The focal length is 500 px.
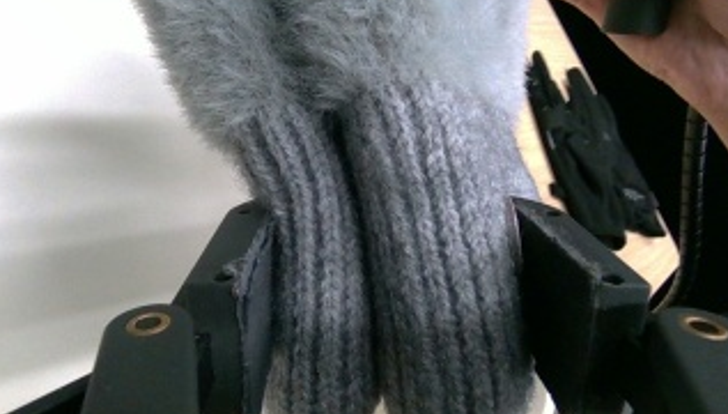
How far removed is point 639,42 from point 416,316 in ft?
0.627

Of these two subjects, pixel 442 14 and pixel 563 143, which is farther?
pixel 563 143

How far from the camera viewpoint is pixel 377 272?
0.085 meters

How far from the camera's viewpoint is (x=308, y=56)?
0.085 m

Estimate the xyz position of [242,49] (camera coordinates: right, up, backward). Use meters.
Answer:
(-0.021, 0.027, -0.085)

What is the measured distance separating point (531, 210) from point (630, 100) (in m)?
0.697

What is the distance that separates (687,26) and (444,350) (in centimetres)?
19.3

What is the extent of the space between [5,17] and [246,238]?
0.183 m

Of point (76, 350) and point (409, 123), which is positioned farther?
point (76, 350)

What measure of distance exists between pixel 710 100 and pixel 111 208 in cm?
24.6

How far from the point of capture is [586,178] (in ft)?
1.651

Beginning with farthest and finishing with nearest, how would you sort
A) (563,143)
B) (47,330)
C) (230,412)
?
(563,143) > (47,330) > (230,412)

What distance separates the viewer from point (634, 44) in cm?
21.4

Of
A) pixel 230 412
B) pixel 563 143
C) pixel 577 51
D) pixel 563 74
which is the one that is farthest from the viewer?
pixel 577 51

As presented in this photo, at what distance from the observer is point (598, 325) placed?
0.072 meters

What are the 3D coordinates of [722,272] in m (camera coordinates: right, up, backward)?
(0.429, -0.079, -0.606)

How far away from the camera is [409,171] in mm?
82

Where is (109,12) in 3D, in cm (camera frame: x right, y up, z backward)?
(-11.7, 8.9, -22.4)

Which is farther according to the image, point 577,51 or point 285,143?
point 577,51

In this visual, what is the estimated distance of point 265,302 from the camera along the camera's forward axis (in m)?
0.083

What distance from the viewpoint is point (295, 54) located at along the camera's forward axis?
0.284ft

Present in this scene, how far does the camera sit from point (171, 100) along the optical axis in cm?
22.9

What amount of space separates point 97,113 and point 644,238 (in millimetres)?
572
